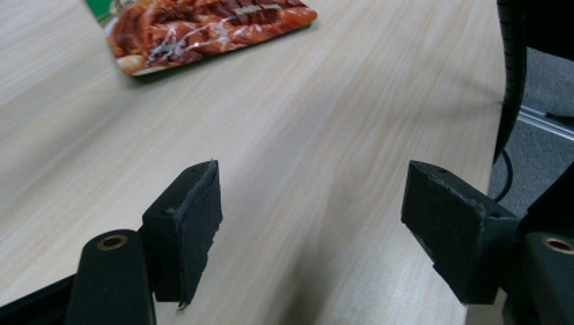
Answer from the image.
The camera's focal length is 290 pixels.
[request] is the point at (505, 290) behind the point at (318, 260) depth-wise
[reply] Nope.
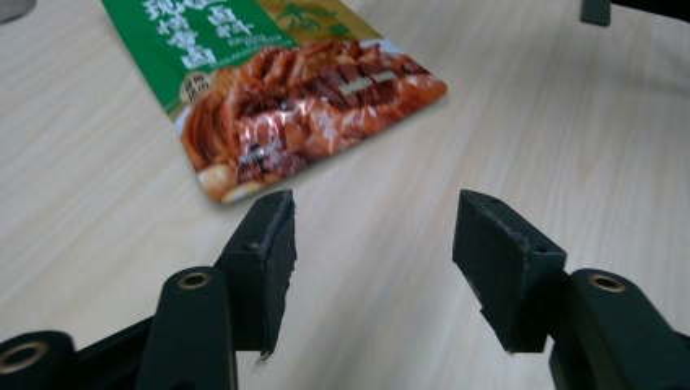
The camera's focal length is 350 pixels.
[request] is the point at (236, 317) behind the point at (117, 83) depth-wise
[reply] Nope.
